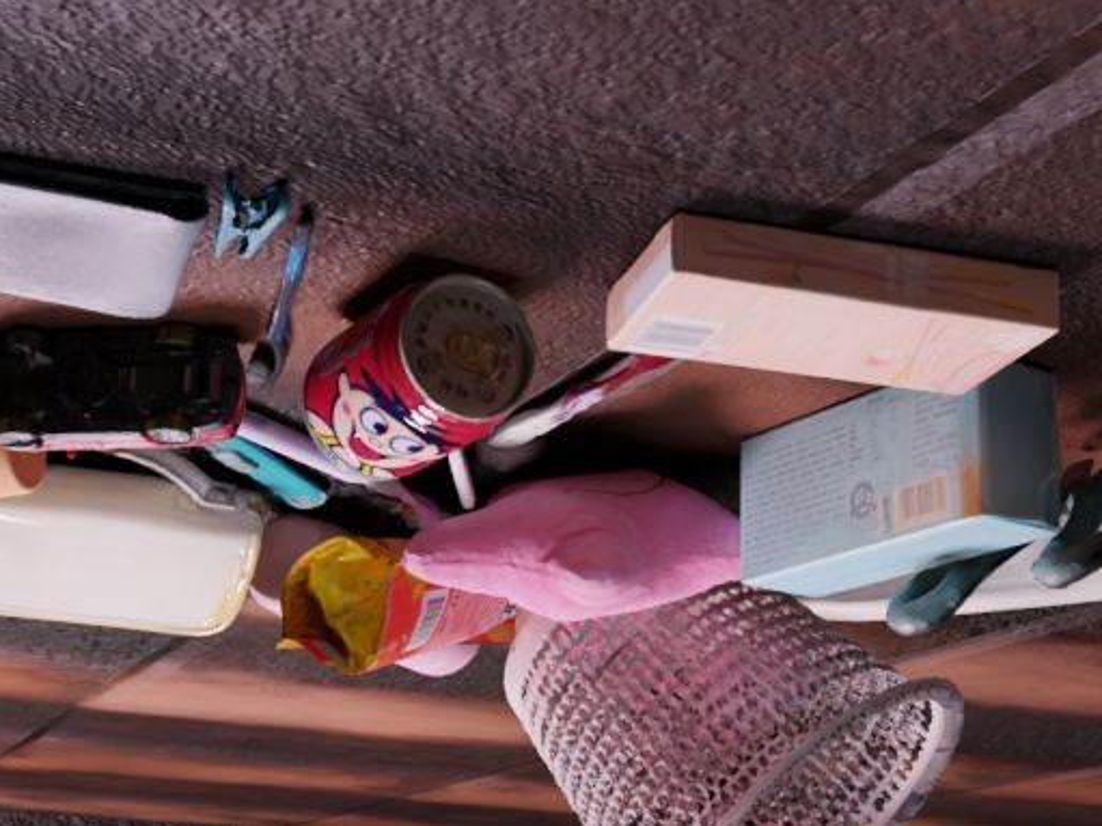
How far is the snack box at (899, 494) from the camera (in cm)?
91.6
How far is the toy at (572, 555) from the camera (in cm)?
101.5
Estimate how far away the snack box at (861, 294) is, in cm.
76.9
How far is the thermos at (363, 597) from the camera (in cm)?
120.1
